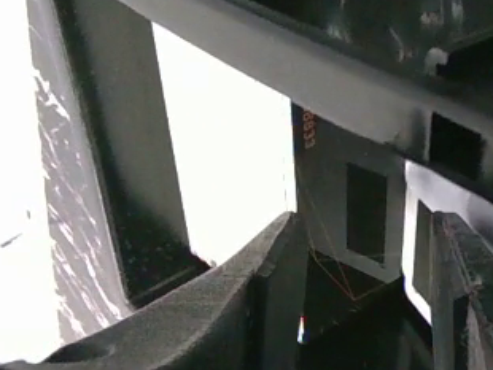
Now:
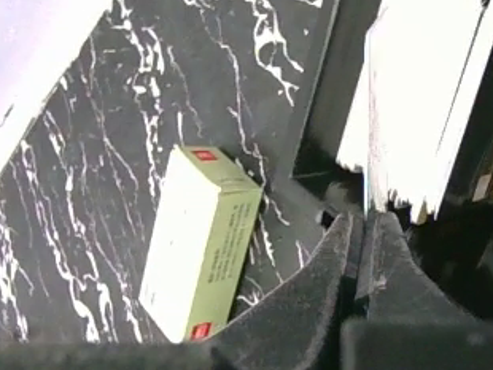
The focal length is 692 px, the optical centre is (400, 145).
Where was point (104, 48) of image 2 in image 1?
[48, 127]
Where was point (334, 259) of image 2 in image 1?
on the gripper
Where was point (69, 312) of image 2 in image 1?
out of view
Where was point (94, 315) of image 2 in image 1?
out of view
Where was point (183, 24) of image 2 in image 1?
hidden
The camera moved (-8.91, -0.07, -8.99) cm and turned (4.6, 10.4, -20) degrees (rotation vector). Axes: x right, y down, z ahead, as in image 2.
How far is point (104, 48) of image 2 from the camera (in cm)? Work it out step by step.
In image 1: (48, 127)
Lens distortion: small
Without the rotation = (48, 127) rotated by (-4.6, -10.4, 20) degrees = (-101, 27)
Shift in x = -101 − 104 = -205 px
Pixels from centre = -101 − 400 = -501 px
Depth = (focal length × move right − pixels from centre × move ahead) ÷ shift = (692 × (-8.91) − (-501) × (-8.99)) ÷ (-205) = (-6165.72 − 4503.99) ÷ (-205) = -10669.71 ÷ (-205) = 52.0 cm
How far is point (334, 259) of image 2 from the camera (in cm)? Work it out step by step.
In image 1: it moves with the camera, so can't triangulate
Estimated depth ≈ 11.2 cm
